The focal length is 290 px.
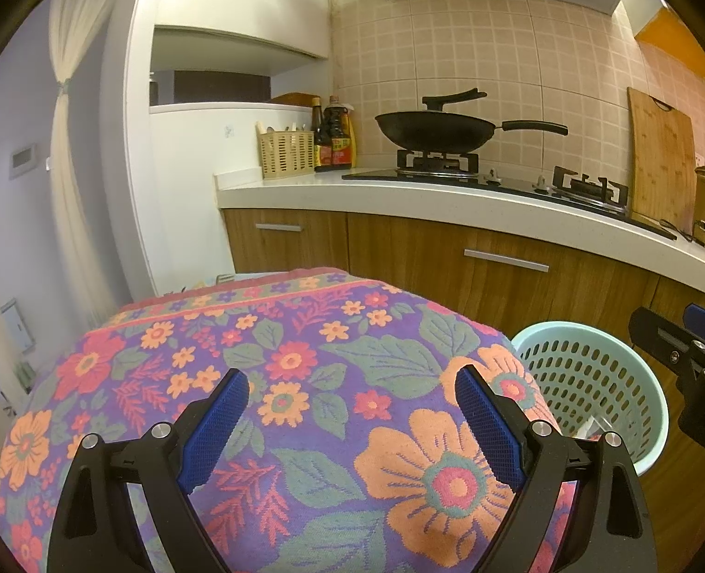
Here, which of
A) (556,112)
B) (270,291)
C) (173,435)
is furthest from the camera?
(556,112)

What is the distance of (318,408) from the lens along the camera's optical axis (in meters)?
0.196

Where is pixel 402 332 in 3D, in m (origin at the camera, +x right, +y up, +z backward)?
(0.049, -0.044, -0.272)

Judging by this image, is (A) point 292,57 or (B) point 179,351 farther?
(A) point 292,57

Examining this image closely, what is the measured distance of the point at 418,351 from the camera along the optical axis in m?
0.244

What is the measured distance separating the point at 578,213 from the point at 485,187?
0.594 feet

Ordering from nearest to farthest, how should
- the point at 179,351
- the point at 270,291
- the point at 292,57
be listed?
the point at 179,351
the point at 270,291
the point at 292,57

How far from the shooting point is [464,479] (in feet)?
0.437

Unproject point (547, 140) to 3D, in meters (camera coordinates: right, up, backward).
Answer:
(0.636, 0.486, -0.679)

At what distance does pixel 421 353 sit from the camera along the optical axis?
24.3cm

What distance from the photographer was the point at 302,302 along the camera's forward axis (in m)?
0.336

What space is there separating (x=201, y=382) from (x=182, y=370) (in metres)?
0.032

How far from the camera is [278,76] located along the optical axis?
103.7 cm

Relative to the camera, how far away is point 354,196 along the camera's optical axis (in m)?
0.494

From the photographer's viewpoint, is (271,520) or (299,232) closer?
(271,520)

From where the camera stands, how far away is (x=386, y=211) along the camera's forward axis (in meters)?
0.474

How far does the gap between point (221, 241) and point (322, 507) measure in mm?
746

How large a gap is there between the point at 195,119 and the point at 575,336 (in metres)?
0.927

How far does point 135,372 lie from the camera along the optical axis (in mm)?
226

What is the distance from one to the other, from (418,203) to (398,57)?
31.83 inches

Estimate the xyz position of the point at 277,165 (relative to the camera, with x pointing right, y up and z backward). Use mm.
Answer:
(-215, 351, -749)

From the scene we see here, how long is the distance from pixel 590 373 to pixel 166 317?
0.648m

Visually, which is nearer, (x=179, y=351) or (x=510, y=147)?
(x=179, y=351)
